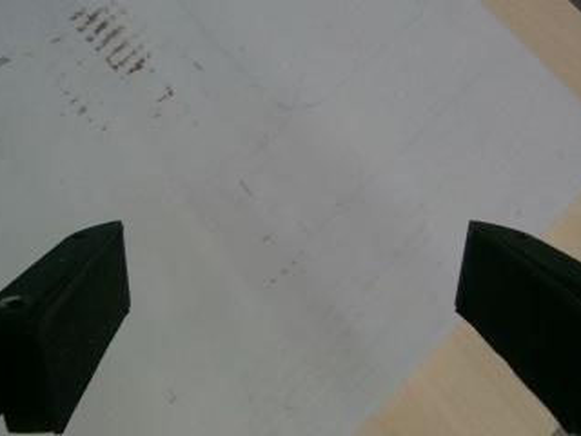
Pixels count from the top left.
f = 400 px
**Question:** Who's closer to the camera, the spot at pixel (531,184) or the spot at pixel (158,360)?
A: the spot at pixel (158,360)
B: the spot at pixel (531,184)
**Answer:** A: the spot at pixel (158,360)

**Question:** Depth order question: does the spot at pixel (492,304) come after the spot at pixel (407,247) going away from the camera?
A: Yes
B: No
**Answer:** B: No

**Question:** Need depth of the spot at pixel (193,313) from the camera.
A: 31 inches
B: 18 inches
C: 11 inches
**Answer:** C: 11 inches

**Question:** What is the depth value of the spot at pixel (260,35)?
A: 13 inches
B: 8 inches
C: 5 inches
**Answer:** A: 13 inches

